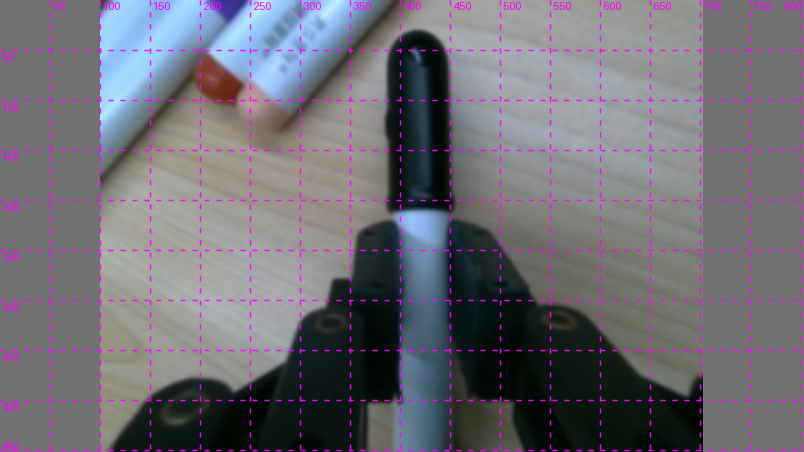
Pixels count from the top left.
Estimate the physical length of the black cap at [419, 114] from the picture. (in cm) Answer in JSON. {"answer_cm": 3.8}
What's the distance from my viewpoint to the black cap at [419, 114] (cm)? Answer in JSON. {"answer_cm": 8.7}
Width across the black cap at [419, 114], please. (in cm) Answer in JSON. {"answer_cm": 1.4}
